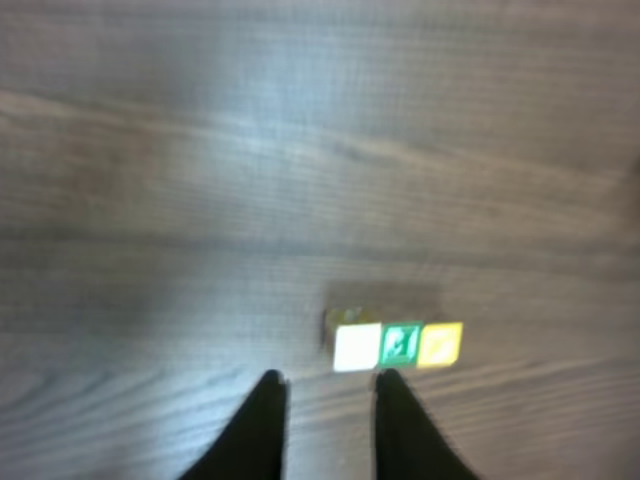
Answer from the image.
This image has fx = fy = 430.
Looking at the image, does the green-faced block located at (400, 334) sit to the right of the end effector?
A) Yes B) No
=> A)
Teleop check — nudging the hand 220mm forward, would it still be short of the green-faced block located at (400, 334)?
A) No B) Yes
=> A)
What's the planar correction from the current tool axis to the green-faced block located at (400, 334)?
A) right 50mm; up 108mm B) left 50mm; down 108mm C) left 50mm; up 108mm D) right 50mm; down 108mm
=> D)
